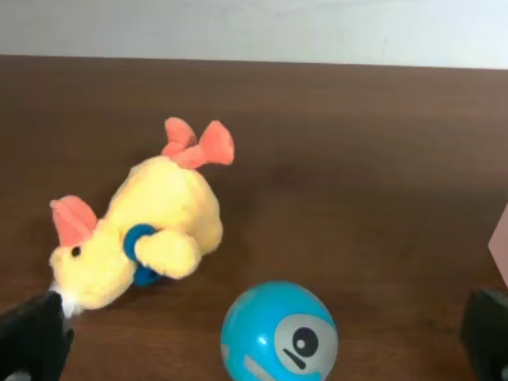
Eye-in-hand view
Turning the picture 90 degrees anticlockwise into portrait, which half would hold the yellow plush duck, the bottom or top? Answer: bottom
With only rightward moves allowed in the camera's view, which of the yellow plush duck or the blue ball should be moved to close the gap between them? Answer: the yellow plush duck
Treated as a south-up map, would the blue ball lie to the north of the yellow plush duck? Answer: yes
